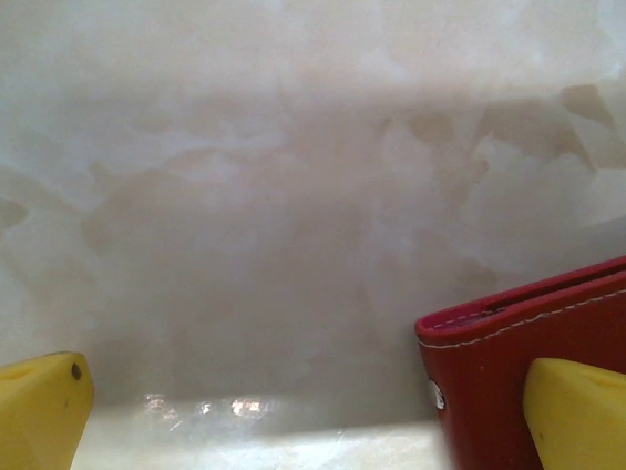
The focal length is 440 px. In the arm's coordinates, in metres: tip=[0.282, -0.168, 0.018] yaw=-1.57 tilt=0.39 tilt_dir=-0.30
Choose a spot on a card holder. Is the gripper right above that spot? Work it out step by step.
Card holder: pixel (597, 315)
Spot straight below the gripper: (303, 363)
Error right in the image ≈ 0.061 m
Error up in the image ≈ 0.014 m
Image right, in the arm's axes = (cos(yaw), sin(yaw)) = (cos(-1.57), sin(-1.57)) = (0.001, -1.000)
Image up, in the arm's axes = (-sin(yaw), cos(yaw)) = (1.000, 0.001)
Move = error right × image right + error up × image up = 0.061 × (0.001, -1.000) + 0.014 × (1.000, 0.001) = (0.014, -0.061) m
Target = tip + move = (0.282, -0.168) + (0.014, -0.061) = (0.296, -0.229) m
Distance to move = √(0.014² + (-0.061)²) = 0.063 m
Lined up (within 0.02 m)? 0.063 ≥ 0.02, so no
